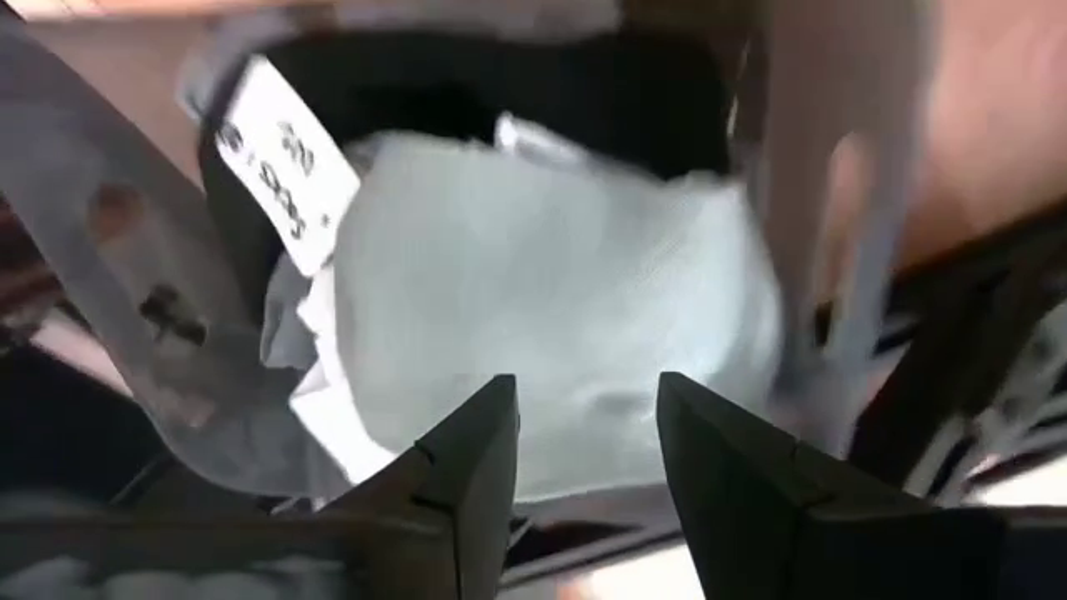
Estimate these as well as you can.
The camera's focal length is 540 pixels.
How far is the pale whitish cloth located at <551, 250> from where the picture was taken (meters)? approx. 0.127 m
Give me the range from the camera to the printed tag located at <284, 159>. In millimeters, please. approx. 140 mm
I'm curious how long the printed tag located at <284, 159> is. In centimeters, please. approx. 4.3 cm
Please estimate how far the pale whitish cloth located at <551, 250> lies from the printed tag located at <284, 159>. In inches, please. approx. 2.9 in
